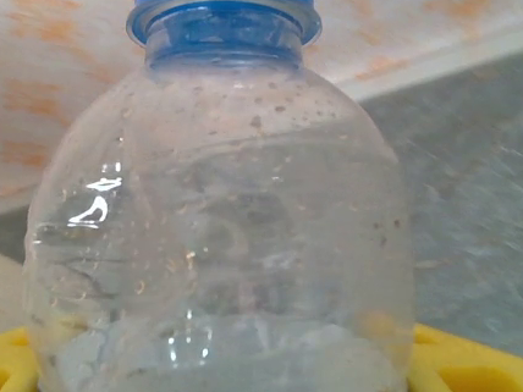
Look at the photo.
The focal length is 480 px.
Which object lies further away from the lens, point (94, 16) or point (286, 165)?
point (94, 16)
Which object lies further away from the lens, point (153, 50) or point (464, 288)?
point (464, 288)
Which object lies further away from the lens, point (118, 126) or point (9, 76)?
point (9, 76)
